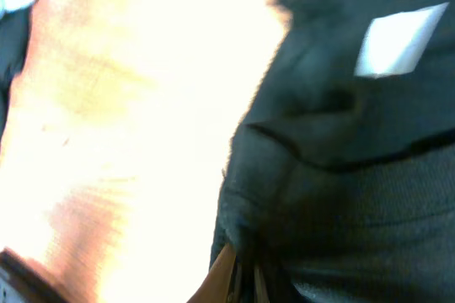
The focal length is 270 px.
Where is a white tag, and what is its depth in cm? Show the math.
Position in the image: (399, 32)
Edges: (371, 23), (423, 50)
Span in the image = √((423 − 371)² + (50 − 23)²) = 59 px
Actual span ≈ 3.0 cm
Distance from the camera = focal length × actual span ÷ span in the image = 270 × 3.0 ÷ 59 = 13.7 cm
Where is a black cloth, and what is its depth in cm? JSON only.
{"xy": [370, 188], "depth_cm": 16.1}
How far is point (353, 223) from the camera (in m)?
0.16
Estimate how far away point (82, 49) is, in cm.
25.8
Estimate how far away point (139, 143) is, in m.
0.25
